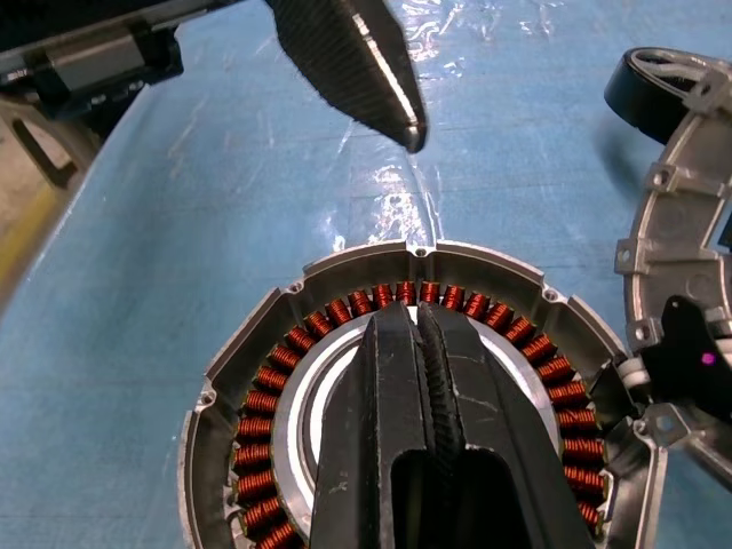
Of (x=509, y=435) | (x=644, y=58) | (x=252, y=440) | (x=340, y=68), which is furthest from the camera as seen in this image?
(x=644, y=58)

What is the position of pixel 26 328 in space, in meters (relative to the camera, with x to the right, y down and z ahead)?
(-0.124, 0.020, 0.165)

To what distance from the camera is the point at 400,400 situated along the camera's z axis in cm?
6.5

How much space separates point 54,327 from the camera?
164mm

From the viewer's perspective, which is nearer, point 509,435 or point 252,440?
point 509,435

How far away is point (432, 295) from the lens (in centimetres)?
12.1

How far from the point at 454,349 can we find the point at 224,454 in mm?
61

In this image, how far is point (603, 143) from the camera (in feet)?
0.605

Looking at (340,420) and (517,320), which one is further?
(517,320)

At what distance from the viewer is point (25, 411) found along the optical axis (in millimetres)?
143

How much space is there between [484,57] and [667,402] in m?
0.209

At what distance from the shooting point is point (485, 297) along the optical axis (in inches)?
4.64

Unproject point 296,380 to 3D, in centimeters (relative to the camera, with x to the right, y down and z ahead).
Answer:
(-1.6, 2.5, 10.8)

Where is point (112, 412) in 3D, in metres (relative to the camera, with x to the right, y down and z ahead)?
(-0.077, 0.042, 0.139)

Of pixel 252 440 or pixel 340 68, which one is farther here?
pixel 252 440

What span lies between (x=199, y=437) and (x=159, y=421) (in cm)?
4.4

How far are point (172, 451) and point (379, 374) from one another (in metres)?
0.089

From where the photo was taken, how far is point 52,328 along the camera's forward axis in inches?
6.43

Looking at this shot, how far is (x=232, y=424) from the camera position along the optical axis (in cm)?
10.6

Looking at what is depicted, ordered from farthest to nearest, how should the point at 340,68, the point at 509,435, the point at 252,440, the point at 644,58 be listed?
the point at 644,58
the point at 252,440
the point at 340,68
the point at 509,435

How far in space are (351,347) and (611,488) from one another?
0.202 feet

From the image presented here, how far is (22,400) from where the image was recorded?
14.6 cm

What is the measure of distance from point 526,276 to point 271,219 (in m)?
0.108
